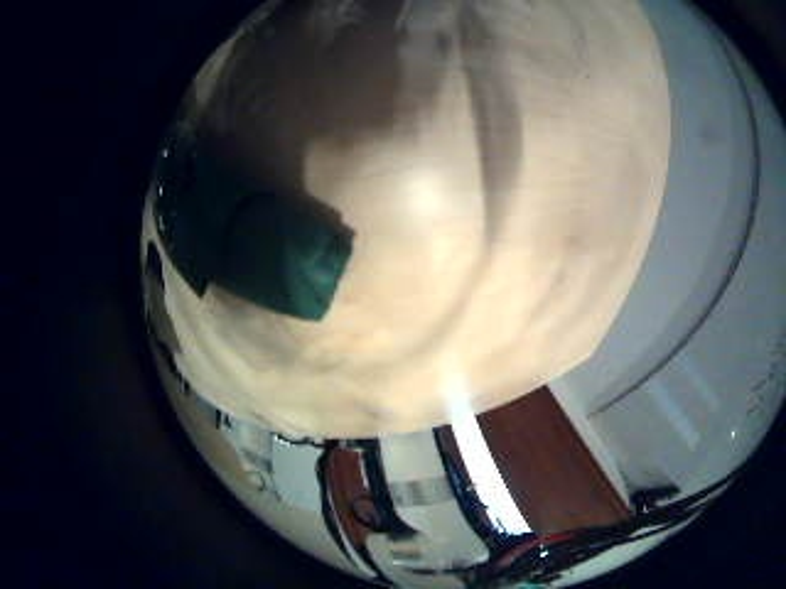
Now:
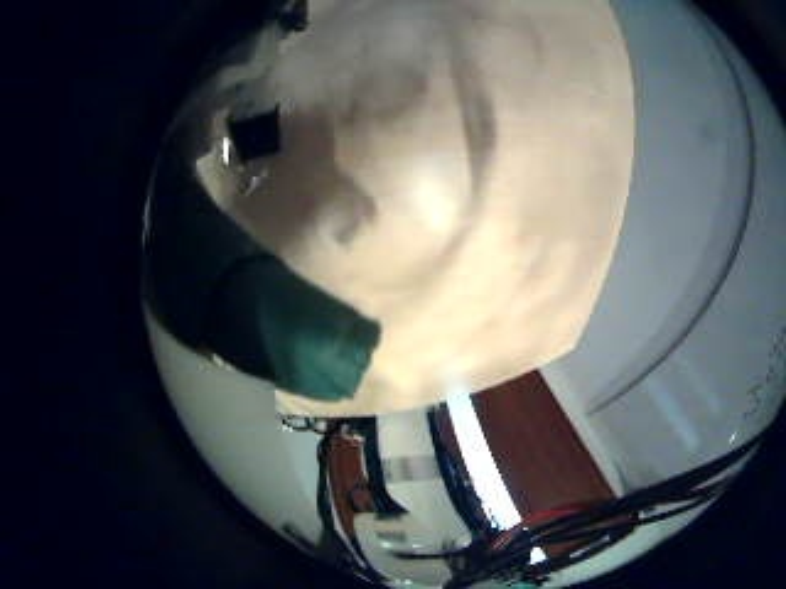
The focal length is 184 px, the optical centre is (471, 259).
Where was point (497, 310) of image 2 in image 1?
[517, 332]
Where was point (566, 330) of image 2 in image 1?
[583, 342]
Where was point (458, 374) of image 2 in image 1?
[463, 393]
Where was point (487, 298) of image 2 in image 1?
[508, 320]
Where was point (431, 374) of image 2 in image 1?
[433, 401]
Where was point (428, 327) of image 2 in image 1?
[431, 359]
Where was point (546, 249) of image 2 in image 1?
[582, 257]
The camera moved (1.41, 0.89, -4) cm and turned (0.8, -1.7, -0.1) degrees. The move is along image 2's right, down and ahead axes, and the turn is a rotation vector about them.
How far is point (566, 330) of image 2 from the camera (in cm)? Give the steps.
Match in image 1: (583, 342)
Lens distortion: too large to triangulate
Estimated depth ≈ 23.7 cm
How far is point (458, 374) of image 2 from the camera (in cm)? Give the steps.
Match in image 1: (463, 393)
Lens distortion: too large to triangulate
Estimated depth ≈ 20.6 cm
